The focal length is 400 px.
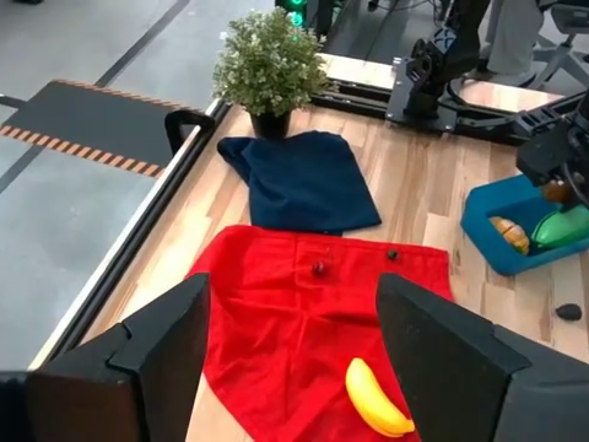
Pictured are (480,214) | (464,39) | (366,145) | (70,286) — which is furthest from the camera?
(70,286)

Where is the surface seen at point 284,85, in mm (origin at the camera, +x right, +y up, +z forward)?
(-17, 207, 608)

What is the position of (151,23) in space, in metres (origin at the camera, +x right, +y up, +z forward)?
(-0.992, 1.365, 2.684)

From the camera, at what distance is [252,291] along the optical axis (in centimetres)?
56.5

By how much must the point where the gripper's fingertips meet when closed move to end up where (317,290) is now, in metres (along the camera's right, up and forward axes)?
(0.029, -0.077, 0.450)

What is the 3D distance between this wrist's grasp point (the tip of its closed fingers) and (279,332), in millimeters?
431

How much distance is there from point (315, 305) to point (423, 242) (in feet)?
0.673

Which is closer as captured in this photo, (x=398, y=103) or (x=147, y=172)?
(x=398, y=103)

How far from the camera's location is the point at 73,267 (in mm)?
1530

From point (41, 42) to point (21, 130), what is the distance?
0.893 metres

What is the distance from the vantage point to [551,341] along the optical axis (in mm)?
539

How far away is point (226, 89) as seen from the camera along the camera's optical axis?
624 mm

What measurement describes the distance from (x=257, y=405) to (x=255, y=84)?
0.450m

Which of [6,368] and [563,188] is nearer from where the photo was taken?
[563,188]

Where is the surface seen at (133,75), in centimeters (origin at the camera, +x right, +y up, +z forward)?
(-96.8, 87.1, 231.3)

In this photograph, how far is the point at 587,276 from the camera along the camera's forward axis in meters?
0.599

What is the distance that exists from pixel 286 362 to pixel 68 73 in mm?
2505

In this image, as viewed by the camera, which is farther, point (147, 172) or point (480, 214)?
point (147, 172)

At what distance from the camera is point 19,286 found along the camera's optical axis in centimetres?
147.2

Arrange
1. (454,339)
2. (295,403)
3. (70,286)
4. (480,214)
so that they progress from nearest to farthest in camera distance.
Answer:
(454,339) → (295,403) → (480,214) → (70,286)

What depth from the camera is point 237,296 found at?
556 mm

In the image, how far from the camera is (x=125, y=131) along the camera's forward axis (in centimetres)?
200.9

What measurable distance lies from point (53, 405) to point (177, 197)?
0.659 metres

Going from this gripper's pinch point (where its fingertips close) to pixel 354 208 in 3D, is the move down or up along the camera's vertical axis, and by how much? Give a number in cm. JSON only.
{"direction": "up", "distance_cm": 4.1}

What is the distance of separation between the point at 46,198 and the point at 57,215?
131 mm

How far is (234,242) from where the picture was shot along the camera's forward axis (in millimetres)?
598

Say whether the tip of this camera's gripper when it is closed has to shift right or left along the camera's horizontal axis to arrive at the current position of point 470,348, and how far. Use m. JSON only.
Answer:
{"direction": "right", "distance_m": 0.028}
